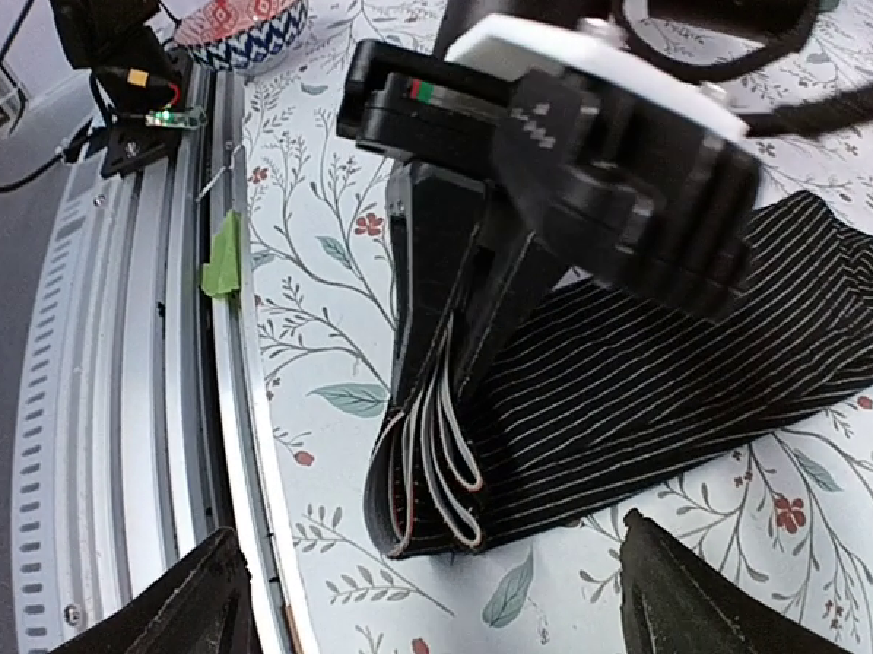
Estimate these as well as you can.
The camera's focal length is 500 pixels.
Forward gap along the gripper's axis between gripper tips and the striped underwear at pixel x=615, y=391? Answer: Approximately 8.1 cm.
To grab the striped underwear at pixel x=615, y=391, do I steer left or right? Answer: Right.
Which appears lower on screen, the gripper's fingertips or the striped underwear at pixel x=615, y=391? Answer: The gripper's fingertips.
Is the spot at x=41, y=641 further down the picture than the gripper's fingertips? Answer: Yes.
